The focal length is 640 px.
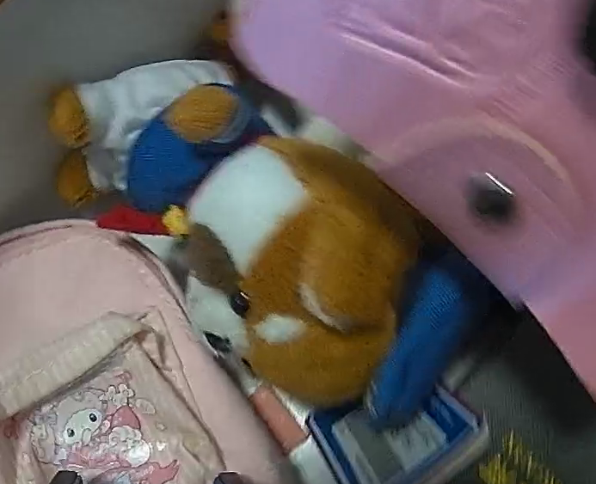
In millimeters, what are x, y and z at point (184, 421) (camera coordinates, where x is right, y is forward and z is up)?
(-26, 144, -41)

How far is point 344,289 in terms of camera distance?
0.135 meters

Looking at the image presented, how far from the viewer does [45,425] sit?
0.471 ft

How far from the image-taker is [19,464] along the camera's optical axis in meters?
0.140

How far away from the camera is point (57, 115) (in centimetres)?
17.2

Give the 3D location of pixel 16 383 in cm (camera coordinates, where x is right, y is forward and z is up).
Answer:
(-6.9, 14.5, -3.4)

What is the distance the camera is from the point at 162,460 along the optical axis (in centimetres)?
13.9

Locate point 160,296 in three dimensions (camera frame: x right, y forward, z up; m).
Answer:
(-0.034, 0.157, -0.013)

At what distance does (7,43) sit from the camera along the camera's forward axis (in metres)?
0.151

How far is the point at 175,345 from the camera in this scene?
0.153 m

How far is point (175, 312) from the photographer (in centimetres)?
15.5

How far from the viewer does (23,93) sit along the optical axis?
0.165 m
